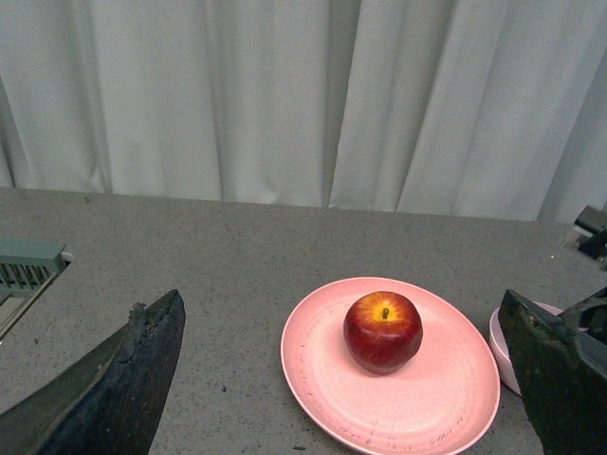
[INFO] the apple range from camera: 374 mm
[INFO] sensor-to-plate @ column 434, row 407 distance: 372 mm
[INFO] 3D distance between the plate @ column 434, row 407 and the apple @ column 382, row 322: 98 mm
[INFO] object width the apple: 80 mm
